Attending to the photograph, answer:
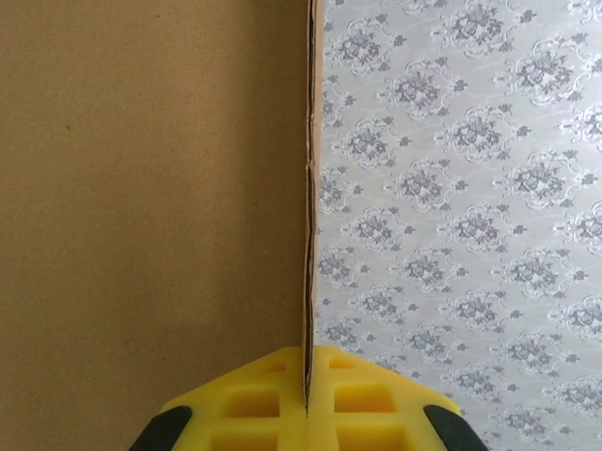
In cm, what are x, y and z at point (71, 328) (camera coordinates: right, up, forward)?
(-8.7, -3.9, 13.7)

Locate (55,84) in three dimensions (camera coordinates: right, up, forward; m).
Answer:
(-0.087, 0.050, 0.128)

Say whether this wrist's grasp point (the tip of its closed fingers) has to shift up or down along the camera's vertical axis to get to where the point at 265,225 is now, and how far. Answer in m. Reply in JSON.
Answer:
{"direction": "up", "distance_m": 0.036}

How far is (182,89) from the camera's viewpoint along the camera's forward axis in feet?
0.41

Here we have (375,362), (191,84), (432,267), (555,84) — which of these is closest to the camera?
(191,84)

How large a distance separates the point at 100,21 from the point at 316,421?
143 millimetres

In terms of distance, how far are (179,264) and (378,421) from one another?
9.2 centimetres

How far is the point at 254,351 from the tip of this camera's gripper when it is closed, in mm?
36

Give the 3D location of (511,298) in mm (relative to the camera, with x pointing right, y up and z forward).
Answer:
(270, -94, 470)

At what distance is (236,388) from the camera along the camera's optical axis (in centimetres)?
7.1

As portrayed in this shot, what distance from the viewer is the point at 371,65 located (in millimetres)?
443

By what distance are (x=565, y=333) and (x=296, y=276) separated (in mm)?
492

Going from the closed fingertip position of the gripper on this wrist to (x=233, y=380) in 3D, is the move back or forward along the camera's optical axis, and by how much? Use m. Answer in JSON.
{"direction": "back", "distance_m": 0.020}

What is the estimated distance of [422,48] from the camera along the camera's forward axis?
418 millimetres

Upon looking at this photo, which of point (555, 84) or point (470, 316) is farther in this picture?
point (470, 316)

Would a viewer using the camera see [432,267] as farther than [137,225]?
Yes

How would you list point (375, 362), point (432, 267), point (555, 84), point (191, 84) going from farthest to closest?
point (375, 362)
point (432, 267)
point (555, 84)
point (191, 84)

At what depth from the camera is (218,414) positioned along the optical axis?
0.06 meters

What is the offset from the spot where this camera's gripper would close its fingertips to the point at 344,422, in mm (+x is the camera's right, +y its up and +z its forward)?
(6, 3, -33)

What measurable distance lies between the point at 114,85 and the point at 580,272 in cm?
51.2

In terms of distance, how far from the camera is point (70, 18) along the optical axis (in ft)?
0.42

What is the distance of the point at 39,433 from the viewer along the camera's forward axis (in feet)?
0.48

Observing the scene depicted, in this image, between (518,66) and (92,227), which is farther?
(518,66)

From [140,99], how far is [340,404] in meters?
0.12

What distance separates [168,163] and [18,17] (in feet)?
0.25

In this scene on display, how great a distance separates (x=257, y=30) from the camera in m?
0.12

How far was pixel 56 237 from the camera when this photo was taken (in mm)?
131
